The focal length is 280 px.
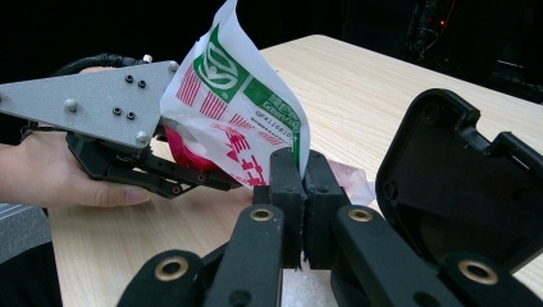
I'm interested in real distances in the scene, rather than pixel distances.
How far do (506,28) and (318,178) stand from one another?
1.837m

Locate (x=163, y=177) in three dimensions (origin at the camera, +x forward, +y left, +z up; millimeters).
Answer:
(213, 83, -18)

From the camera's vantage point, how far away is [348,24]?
1.487 metres

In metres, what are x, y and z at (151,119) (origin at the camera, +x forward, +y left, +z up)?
(0.155, 0.067, 0.019)

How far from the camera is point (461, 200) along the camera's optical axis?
10.6 centimetres

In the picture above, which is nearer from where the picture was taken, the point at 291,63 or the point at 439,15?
the point at 291,63

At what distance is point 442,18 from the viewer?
1698mm

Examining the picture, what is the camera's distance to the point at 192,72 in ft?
0.381

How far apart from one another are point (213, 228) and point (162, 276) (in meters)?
0.213

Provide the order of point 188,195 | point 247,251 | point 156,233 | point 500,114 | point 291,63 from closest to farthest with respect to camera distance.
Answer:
point 247,251
point 156,233
point 188,195
point 500,114
point 291,63

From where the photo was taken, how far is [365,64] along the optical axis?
53.1 centimetres

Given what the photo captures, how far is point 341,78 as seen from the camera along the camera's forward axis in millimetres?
486

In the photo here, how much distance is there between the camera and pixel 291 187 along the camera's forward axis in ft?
0.270

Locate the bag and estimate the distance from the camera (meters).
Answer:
[237,109], 0.118 meters

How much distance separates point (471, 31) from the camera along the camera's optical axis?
1532mm

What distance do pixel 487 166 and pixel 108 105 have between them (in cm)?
16.9

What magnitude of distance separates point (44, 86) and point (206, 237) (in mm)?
169

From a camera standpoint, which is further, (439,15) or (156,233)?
(439,15)
